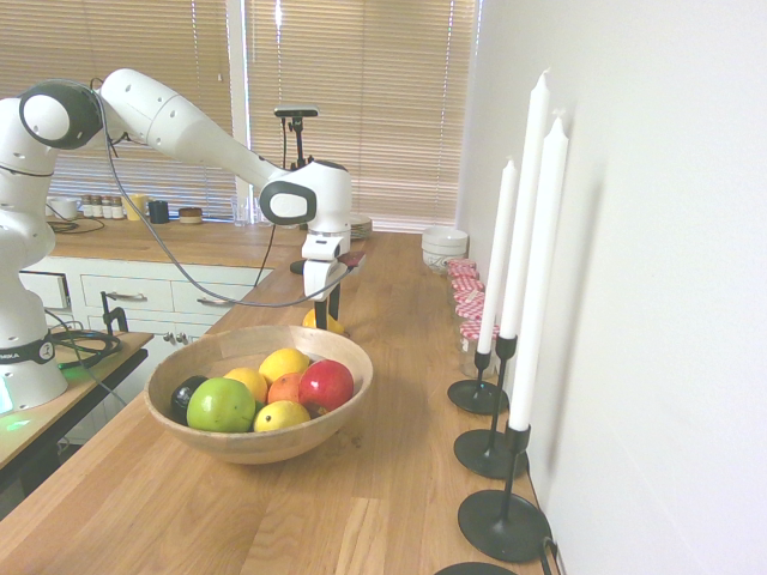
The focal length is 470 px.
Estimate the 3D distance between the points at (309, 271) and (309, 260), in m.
0.022
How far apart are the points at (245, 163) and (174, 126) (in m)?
0.165
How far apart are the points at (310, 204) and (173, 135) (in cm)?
26.5
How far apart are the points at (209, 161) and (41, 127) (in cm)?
26.6
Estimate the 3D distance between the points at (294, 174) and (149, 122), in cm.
26.0
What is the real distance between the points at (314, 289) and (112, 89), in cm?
48.4
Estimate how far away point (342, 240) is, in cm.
91.9
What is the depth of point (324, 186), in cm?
88.3
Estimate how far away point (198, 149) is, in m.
0.868
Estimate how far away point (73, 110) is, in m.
0.765
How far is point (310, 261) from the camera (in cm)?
89.1
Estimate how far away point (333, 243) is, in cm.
90.2
